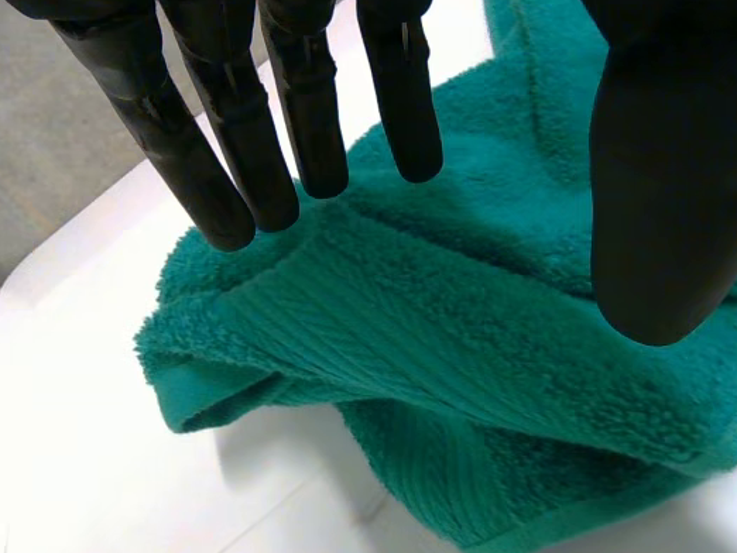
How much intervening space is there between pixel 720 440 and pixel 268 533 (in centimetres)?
15.8

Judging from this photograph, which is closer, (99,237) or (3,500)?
(3,500)

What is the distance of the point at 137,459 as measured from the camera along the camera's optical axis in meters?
0.282

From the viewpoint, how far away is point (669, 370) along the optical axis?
13.4cm

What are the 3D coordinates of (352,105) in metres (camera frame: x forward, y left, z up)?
(0.443, 0.012, 0.135)

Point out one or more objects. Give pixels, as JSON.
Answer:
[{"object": "towel", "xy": [465, 384]}]

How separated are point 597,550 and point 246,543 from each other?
0.131 m

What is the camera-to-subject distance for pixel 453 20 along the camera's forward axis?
1.401 feet

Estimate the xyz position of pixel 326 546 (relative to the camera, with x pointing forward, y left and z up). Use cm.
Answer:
(19.0, 1.5, -9.5)

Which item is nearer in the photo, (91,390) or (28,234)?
(91,390)

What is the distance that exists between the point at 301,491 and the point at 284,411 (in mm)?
44

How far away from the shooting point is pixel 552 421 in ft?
0.438

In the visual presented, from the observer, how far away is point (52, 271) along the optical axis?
1.839 feet

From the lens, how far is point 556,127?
0.732ft

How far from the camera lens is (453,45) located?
39.8 centimetres

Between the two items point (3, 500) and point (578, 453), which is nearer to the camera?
point (578, 453)

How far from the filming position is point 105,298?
44.2 centimetres
